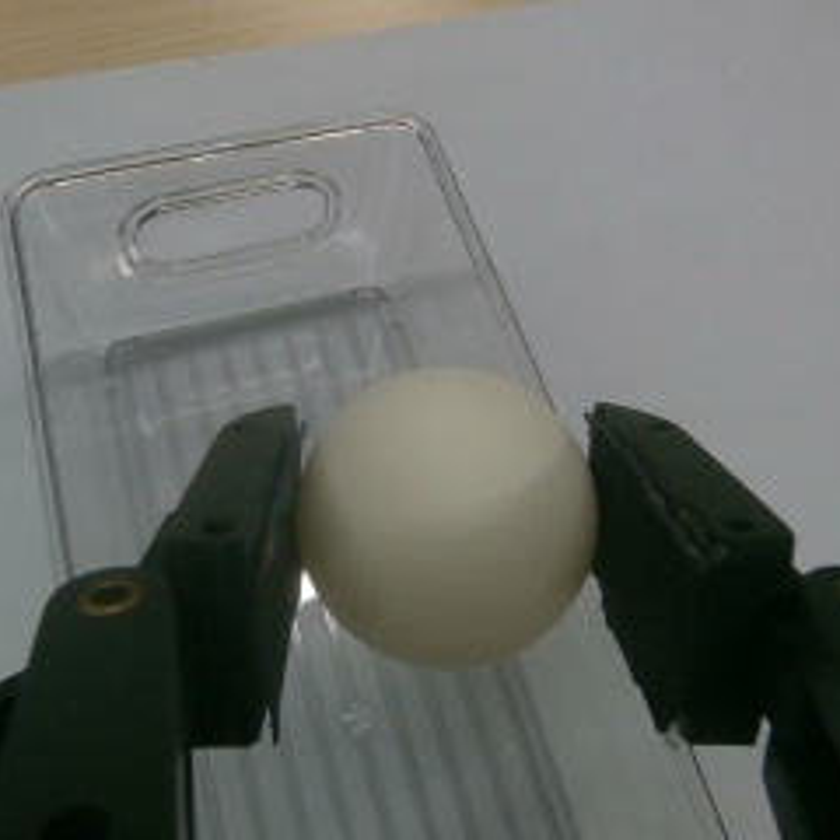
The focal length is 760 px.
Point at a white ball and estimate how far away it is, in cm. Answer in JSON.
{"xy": [446, 491], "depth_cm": 8.8}
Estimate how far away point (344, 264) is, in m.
0.25
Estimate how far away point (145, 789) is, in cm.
5.0
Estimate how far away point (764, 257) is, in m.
0.26
